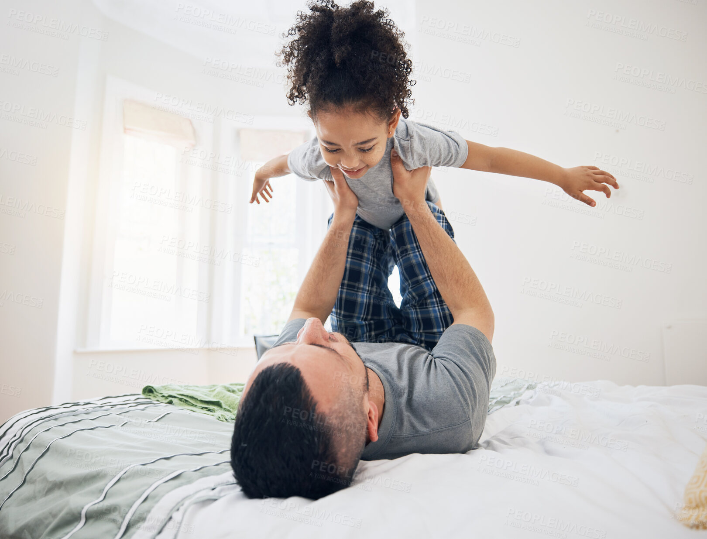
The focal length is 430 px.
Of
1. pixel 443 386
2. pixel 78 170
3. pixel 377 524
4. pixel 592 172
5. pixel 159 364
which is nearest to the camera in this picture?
pixel 377 524

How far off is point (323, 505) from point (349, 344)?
39 cm

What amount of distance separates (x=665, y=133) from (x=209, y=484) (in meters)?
2.95

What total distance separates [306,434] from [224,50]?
4329mm

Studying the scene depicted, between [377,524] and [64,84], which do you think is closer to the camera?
[377,524]

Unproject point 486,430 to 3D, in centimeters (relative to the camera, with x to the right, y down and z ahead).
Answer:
(35, 42, 114)

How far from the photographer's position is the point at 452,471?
2.53 ft

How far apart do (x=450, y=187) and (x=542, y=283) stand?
102 cm

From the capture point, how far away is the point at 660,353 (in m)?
2.45

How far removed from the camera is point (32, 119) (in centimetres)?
266

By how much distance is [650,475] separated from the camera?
757mm

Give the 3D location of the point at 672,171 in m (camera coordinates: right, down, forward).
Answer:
(1.82, -0.56, 2.47)

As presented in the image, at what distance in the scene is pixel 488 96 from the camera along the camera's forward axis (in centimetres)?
312

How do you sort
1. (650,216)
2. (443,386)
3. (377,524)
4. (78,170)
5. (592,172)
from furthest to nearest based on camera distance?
(78,170) → (650,216) → (592,172) → (443,386) → (377,524)

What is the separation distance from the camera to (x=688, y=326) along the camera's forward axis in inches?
92.9

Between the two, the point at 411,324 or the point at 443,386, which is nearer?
the point at 443,386

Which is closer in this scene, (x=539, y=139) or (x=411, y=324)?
(x=411, y=324)

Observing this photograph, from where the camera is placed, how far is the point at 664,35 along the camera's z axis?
2.53 m

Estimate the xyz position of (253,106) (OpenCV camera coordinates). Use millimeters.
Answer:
(-978, -1597, 4246)

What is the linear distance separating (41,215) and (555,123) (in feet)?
10.9

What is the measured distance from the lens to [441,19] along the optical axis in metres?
3.34

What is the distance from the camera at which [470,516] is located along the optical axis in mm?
618

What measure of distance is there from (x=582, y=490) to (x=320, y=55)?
119cm
